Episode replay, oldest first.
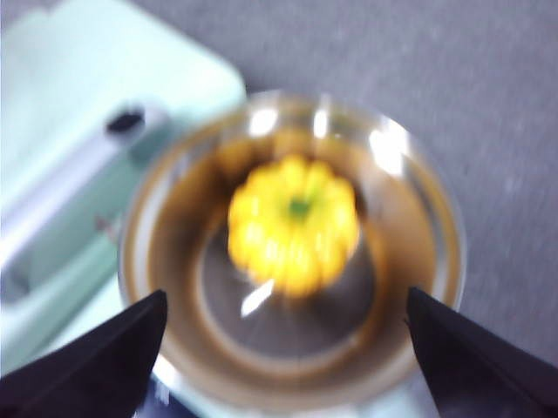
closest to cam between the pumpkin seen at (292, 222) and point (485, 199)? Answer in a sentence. Of the pumpkin seen at (292, 222) and point (485, 199), nearest the camera position is the pumpkin seen at (292, 222).
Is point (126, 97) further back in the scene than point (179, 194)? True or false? True.
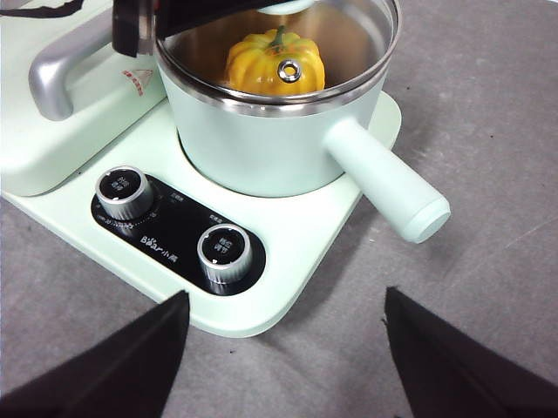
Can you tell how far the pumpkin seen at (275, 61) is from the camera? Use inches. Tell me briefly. The depth of the pumpkin seen at (275, 61) is 12 inches.
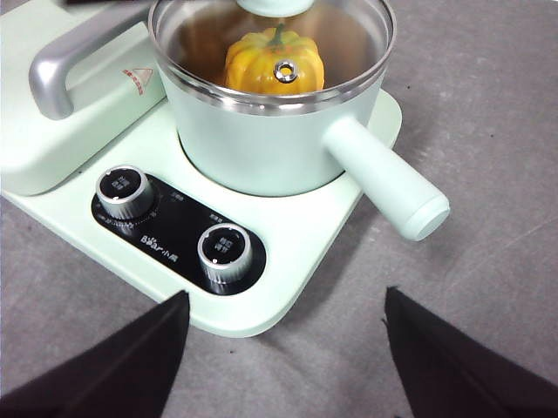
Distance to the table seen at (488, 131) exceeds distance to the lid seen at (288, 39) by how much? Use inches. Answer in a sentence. Along the optical axis, the table seen at (488, 131) lies beyond the lid seen at (288, 39) by 4 inches.
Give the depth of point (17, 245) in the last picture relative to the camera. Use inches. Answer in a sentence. Point (17, 245) in the last picture lies at roughly 13 inches from the camera.
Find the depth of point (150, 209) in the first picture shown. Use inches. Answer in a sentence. In camera coordinates, point (150, 209) in the first picture shown has a depth of 8 inches.
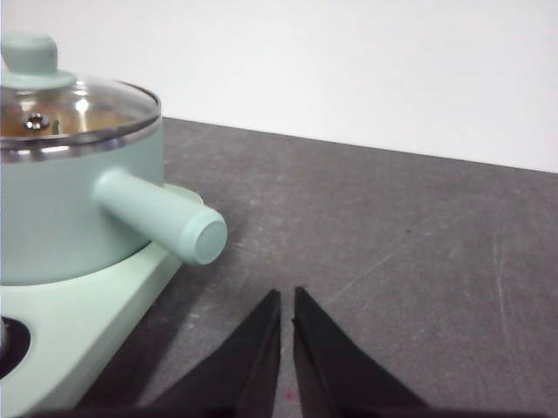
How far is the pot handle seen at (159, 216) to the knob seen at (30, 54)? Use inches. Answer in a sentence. The 3D distance between the pot handle seen at (159, 216) and the knob seen at (30, 54) comes to 5 inches.
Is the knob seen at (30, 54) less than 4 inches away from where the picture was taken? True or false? False.
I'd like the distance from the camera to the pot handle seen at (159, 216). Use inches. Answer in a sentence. From the viewpoint of this photo, the pot handle seen at (159, 216) is 8 inches away.
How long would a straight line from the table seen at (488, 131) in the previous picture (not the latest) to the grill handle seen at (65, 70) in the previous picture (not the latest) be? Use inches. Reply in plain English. Straight-line distance, the table seen at (488, 131) in the previous picture (not the latest) to the grill handle seen at (65, 70) in the previous picture (not the latest): 15 inches.
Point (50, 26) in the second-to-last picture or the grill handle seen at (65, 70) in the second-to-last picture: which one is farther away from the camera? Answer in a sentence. Comparing how far point (50, 26) in the second-to-last picture and the grill handle seen at (65, 70) in the second-to-last picture are from the camera, the farther is point (50, 26) in the second-to-last picture.
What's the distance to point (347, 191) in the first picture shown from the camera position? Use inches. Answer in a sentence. Point (347, 191) in the first picture shown appears at a camera distance of 9 inches.
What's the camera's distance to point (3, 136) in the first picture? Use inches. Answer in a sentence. Point (3, 136) in the first picture lies at roughly 10 inches from the camera.
